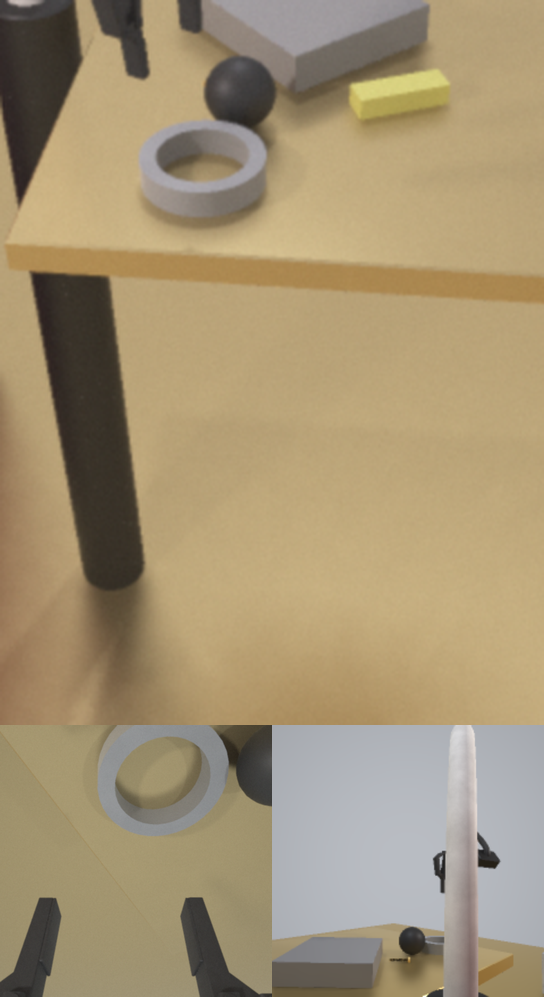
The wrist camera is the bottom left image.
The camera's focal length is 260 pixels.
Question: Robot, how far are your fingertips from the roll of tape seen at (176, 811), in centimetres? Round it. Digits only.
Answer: 14

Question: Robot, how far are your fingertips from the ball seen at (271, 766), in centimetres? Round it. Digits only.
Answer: 14

